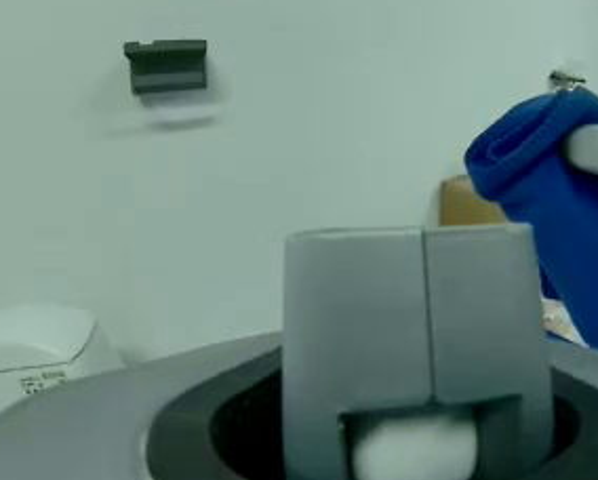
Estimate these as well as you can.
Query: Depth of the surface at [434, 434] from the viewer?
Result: About 6.7 cm
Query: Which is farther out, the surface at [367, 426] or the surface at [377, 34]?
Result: The surface at [377, 34]
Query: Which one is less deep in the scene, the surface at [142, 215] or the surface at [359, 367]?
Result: The surface at [359, 367]
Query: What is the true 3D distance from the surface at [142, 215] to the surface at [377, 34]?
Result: About 80.0 cm
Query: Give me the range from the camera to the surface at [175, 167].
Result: About 75.5 cm
